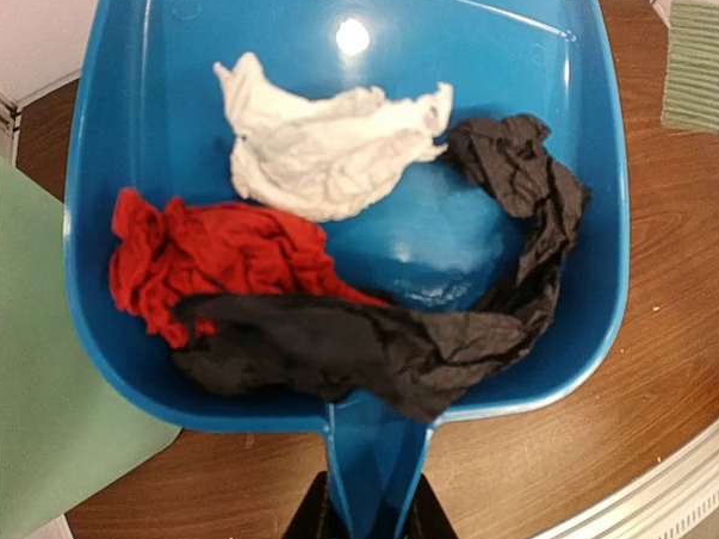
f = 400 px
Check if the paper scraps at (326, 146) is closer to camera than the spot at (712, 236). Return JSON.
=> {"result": true}
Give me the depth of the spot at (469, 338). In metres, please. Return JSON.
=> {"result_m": 0.066}
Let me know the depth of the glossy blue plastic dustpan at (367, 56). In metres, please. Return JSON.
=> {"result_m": 0.084}
